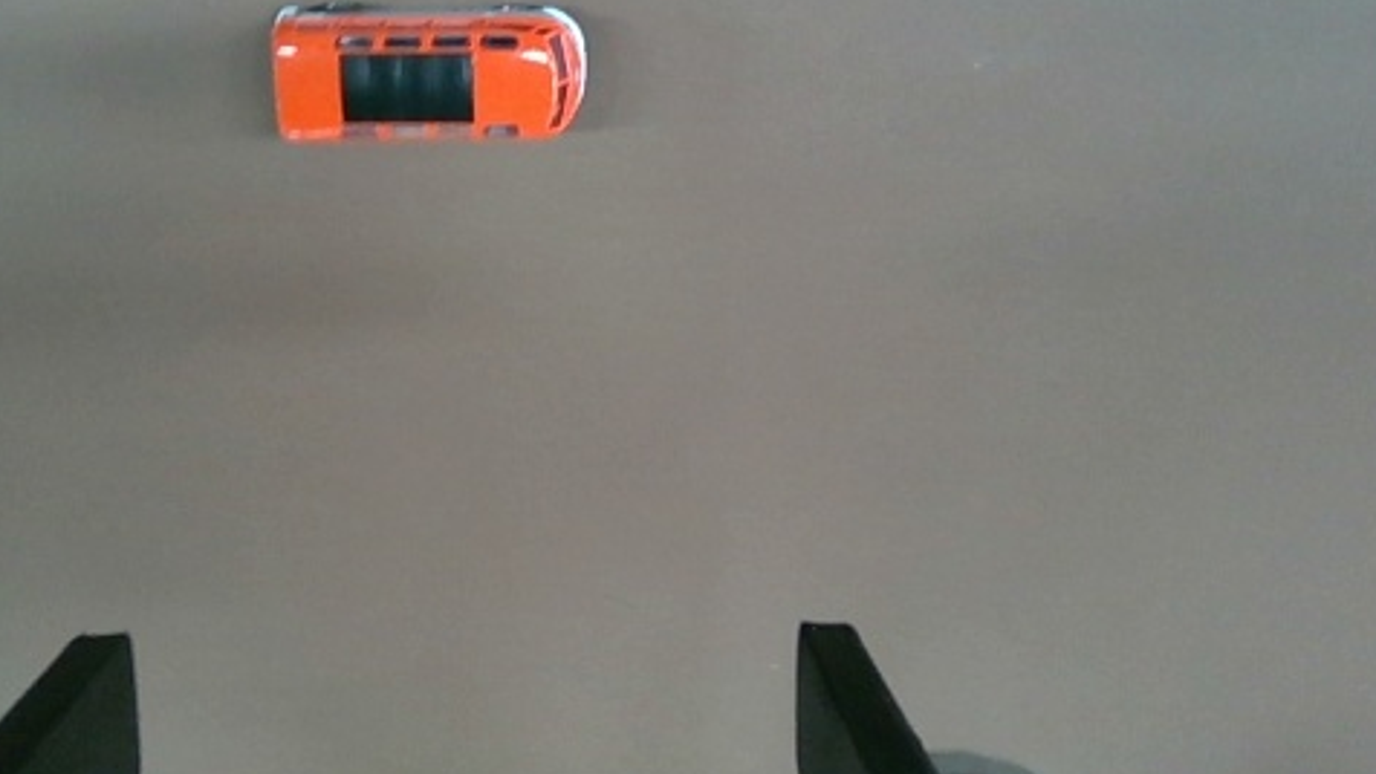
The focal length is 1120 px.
Turning the image 90 degrees clockwise, in which half would the bus land, bottom or top? Answer: Top.
Would rotating the camera to the left push the bus further from the centre of view? Answer: No.
